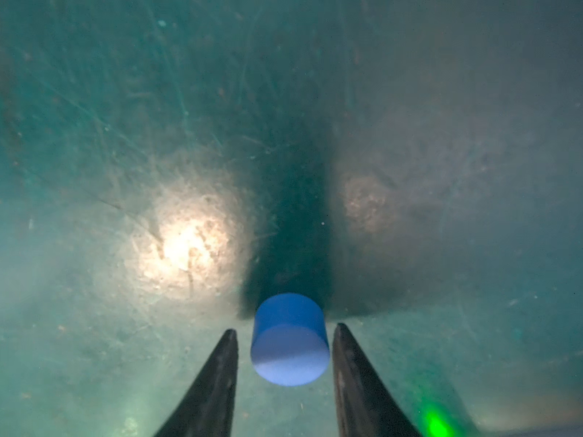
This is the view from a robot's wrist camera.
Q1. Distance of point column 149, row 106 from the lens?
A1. Around 0.07 m.

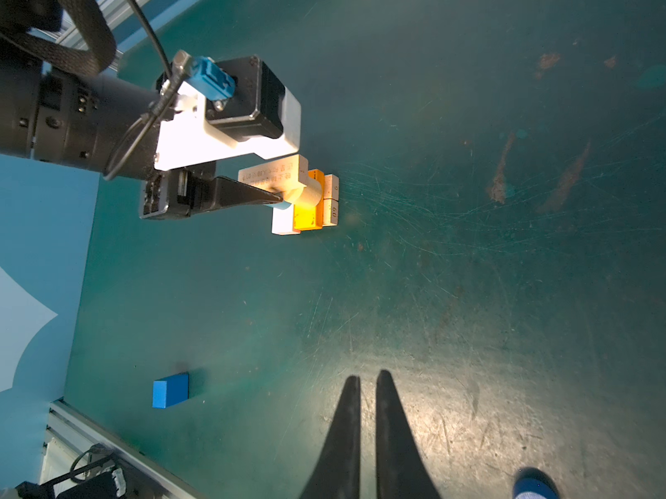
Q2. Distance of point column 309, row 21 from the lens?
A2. Around 0.35 m.

